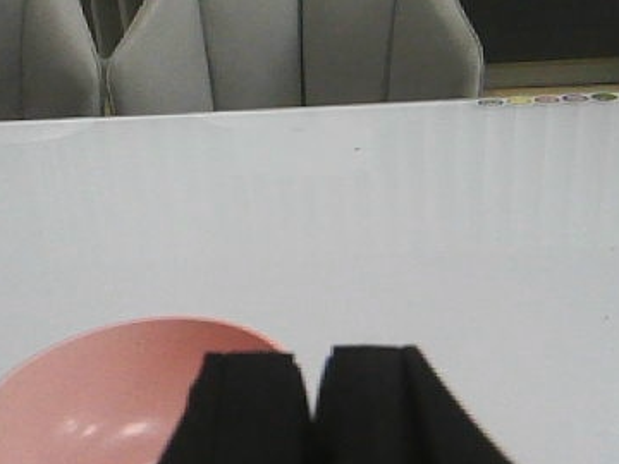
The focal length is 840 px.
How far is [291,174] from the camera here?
0.72m

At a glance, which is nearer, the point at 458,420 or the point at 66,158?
the point at 458,420

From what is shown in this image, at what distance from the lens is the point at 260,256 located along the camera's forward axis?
1.922 ft

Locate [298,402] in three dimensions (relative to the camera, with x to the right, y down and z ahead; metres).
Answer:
(-0.001, 0.020, 0.099)

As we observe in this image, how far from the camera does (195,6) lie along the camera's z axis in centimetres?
110.1

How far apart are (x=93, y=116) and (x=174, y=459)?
1016mm

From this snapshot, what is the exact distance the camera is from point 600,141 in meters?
0.74

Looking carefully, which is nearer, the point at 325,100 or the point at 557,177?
the point at 557,177

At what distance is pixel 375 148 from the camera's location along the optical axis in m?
0.76

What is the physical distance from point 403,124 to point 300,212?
20.7cm

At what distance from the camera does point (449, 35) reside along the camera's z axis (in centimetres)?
101.2

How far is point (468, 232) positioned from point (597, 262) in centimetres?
8.9

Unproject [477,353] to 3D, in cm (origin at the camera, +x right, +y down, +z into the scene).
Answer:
(9.2, 6.6, 46.8)

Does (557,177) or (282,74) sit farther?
(282,74)

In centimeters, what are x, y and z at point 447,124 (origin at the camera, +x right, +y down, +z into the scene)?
(13.2, -10.3, 80.0)

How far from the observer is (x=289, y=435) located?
3.65 inches

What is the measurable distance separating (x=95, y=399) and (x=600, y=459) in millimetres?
232

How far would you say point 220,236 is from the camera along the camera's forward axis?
0.62 m

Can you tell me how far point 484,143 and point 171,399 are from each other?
0.44 m

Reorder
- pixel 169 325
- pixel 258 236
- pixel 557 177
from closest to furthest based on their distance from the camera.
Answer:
pixel 169 325 → pixel 258 236 → pixel 557 177

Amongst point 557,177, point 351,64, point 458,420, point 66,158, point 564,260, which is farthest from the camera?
point 351,64

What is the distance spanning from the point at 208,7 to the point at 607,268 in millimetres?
725

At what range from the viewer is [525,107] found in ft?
2.72
